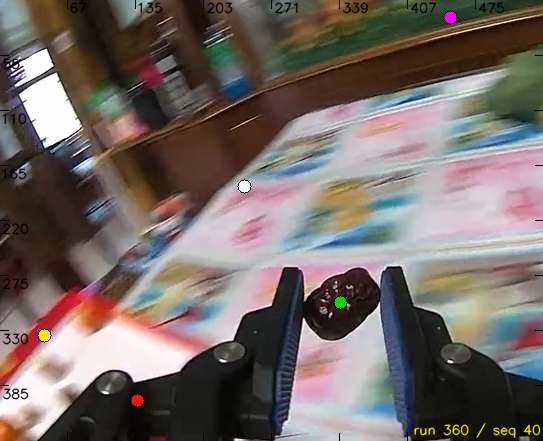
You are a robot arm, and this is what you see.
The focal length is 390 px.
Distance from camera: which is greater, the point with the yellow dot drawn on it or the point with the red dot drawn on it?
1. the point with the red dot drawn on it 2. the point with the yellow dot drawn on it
2. the point with the yellow dot drawn on it
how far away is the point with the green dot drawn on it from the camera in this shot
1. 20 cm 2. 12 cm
2. 12 cm
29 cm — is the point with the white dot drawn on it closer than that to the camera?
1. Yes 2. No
2. No
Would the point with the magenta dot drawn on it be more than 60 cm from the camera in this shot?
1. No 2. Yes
2. Yes
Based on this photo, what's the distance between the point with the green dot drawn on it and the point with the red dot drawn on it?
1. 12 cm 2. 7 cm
2. 7 cm
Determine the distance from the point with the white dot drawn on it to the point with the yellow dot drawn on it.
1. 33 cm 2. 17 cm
1. 33 cm
